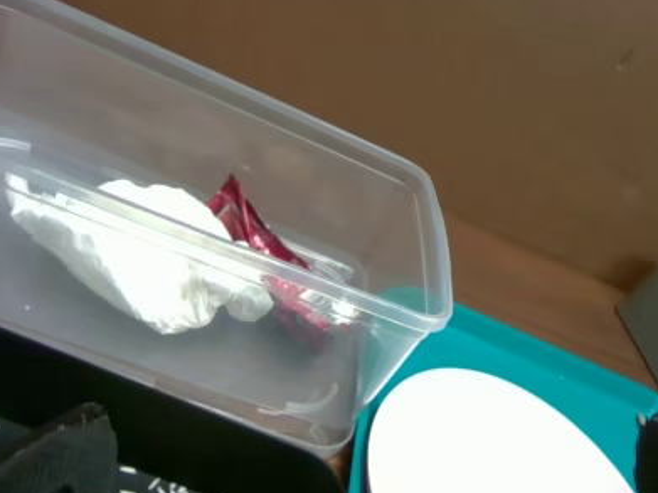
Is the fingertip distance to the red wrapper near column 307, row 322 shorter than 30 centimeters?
yes
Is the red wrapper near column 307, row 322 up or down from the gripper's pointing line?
down
